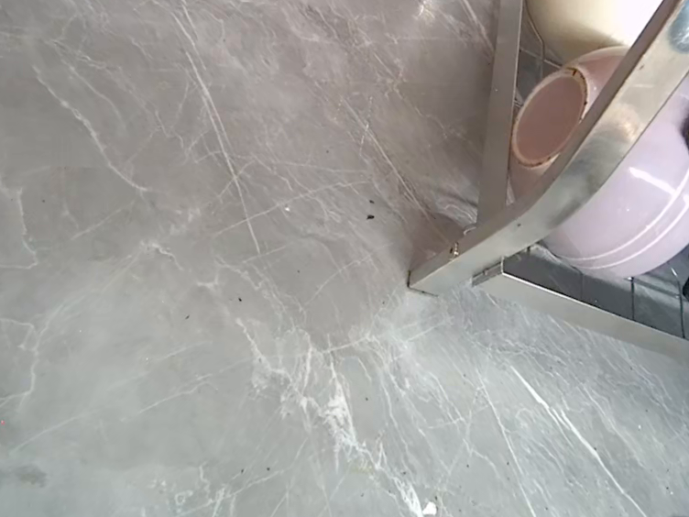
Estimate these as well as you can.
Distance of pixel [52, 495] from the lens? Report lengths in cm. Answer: I'd say 28.4 cm.
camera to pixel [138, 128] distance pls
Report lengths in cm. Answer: Somewhere near 33.5 cm.
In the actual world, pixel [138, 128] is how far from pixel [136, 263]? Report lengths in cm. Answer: Just about 7.0 cm.
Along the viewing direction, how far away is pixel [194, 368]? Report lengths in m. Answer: Approximately 0.314 m.
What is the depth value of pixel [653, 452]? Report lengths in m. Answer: 0.385 m.
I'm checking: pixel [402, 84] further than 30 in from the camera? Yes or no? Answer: No
